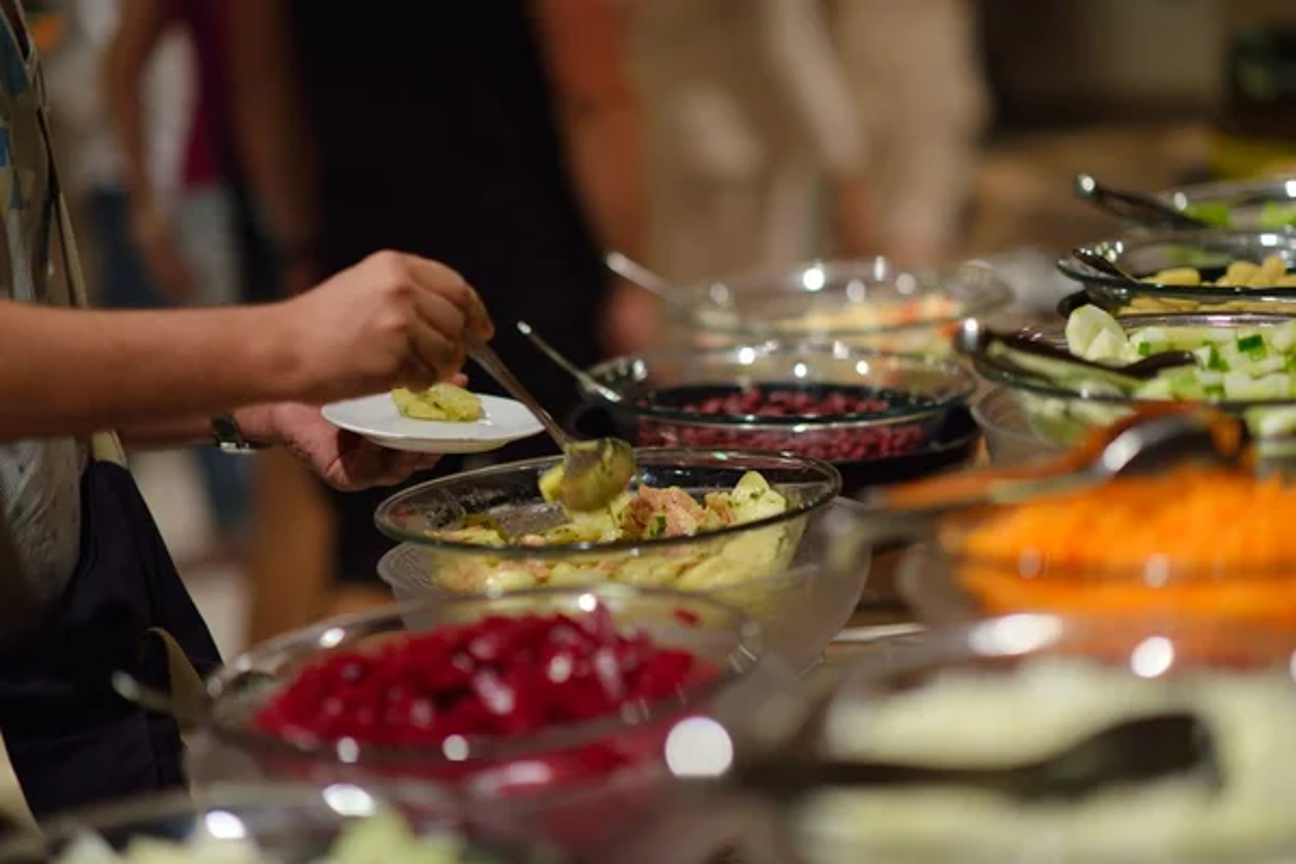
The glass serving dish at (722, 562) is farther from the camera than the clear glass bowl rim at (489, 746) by 0.3 metres.
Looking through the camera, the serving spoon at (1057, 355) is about 1.9 metres away.
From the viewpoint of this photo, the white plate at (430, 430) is 2.0 metres away.
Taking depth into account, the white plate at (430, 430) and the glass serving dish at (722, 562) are 0.3 metres apart.
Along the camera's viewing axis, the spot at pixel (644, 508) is 1.9 metres out.
